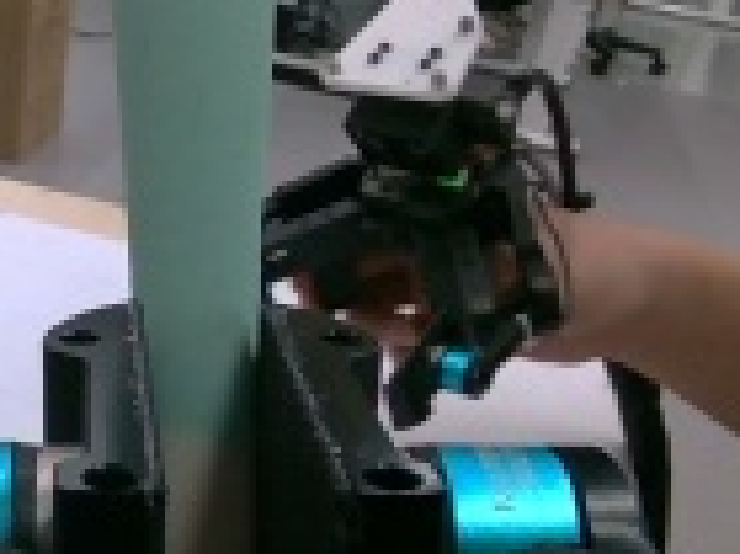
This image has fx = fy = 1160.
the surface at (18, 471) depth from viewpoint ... 7.8 cm
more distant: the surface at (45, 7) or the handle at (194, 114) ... the surface at (45, 7)
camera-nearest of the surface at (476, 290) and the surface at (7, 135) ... the surface at (476, 290)
